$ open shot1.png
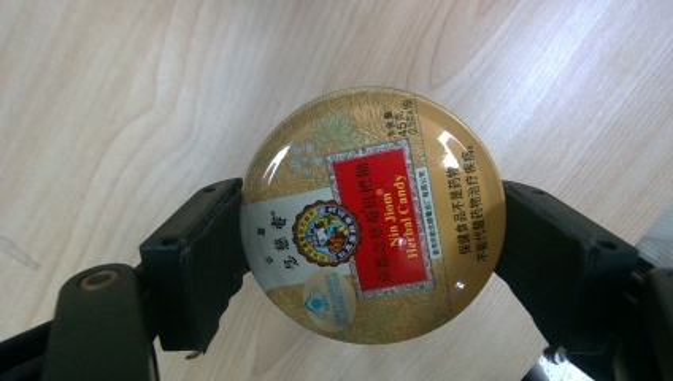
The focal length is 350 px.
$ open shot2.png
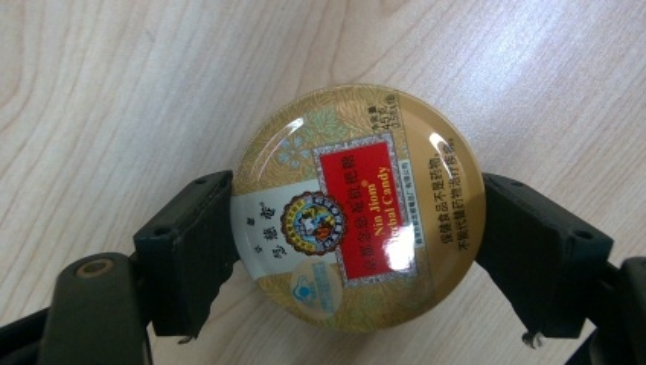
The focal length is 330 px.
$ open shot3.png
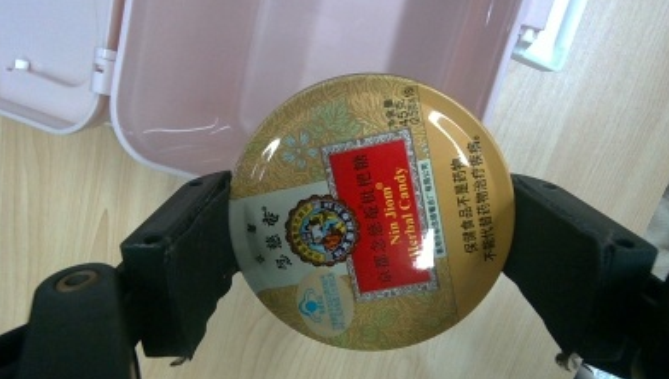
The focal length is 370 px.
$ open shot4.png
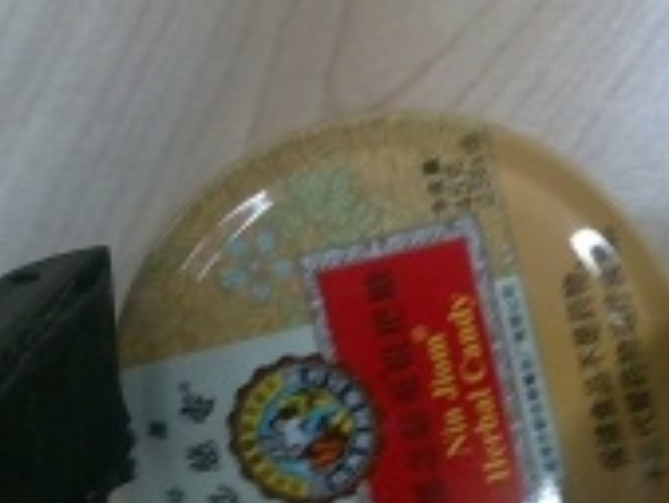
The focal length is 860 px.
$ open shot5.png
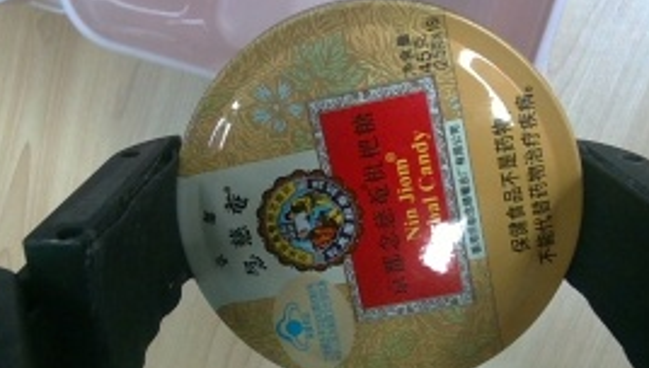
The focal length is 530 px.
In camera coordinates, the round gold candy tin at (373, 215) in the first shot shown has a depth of 88 millimeters.
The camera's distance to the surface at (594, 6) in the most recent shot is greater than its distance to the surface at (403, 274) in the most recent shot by 168 millimeters.
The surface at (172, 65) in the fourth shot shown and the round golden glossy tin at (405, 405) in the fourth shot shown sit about 59 millimeters from each other.
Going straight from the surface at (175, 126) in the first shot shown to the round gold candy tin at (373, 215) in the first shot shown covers 138 millimeters.
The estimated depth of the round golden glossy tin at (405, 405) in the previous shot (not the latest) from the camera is 100 millimeters.
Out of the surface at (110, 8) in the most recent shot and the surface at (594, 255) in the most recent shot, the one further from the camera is the surface at (110, 8) in the most recent shot.
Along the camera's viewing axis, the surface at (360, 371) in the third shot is 310 millimeters out.
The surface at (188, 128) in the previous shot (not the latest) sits 123 millimeters from the camera.
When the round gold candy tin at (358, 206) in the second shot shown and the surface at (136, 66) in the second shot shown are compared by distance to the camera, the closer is the round gold candy tin at (358, 206) in the second shot shown.
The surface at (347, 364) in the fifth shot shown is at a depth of 96 millimeters.
